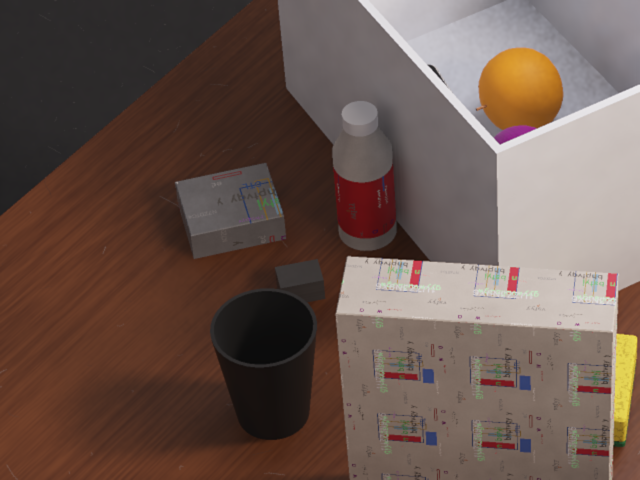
**Question:** Can u tell how long the cup near (267, 341) is
Report lengths in feet. Number only.
**Answer:** 0.4

**Question:** distance camera the block near (302, 280)
Report lengths in feet. Number only.
**Answer:** 7.0

**Question:** How much distance lies between the block near (302, 280) and the box near (230, 210), point to point? Report lengths in feet. Number only.
**Answer:** 0.3

**Question:** the box near (230, 210) how wide
Report lengths in feet. Number only.
**Answer:** 0.3

**Question:** Is the cup near (267, 341)'s width under 0.4 ft? Return a boolean.
**Answer:** True

